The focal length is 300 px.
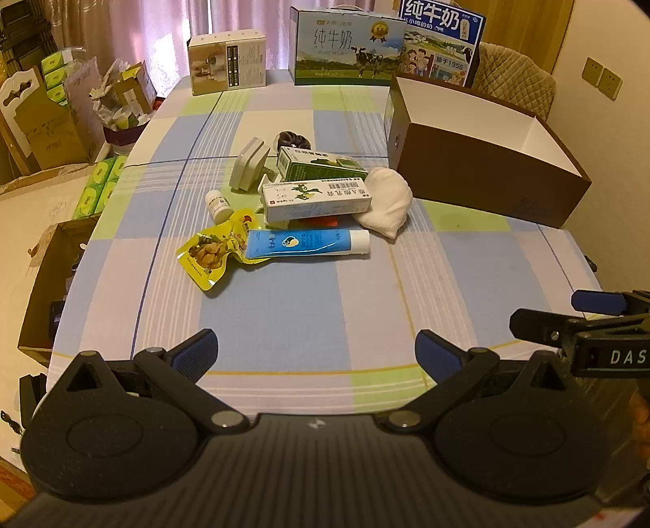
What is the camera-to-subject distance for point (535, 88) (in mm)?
732

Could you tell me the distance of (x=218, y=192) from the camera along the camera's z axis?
378 mm

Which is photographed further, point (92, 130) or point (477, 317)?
point (92, 130)

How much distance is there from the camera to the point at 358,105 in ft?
2.03

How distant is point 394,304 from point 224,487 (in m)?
0.30

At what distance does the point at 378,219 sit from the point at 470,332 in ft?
0.57

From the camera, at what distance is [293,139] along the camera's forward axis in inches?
17.55

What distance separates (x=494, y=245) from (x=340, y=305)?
0.25m

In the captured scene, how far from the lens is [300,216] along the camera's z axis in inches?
13.83

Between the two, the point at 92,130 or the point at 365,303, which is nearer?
the point at 365,303

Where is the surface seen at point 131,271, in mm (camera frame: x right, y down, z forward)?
(-227, 15, 321)

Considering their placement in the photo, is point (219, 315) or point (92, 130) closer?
point (219, 315)

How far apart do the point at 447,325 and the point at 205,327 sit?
0.847 feet

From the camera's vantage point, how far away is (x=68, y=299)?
0.940ft

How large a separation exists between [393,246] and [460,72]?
0.63 m

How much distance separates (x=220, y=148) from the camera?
1.594 feet

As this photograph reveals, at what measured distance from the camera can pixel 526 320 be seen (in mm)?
150

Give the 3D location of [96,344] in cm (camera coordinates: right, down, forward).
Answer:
(-24.4, 9.4, 26.0)

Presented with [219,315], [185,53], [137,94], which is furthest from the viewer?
[185,53]

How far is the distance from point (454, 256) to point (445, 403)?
0.34 meters

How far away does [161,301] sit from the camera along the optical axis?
0.992ft

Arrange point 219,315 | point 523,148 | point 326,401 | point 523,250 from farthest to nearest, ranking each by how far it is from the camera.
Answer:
point 523,148
point 523,250
point 219,315
point 326,401

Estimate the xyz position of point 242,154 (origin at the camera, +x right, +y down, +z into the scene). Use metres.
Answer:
(-0.097, -0.137, 0.373)
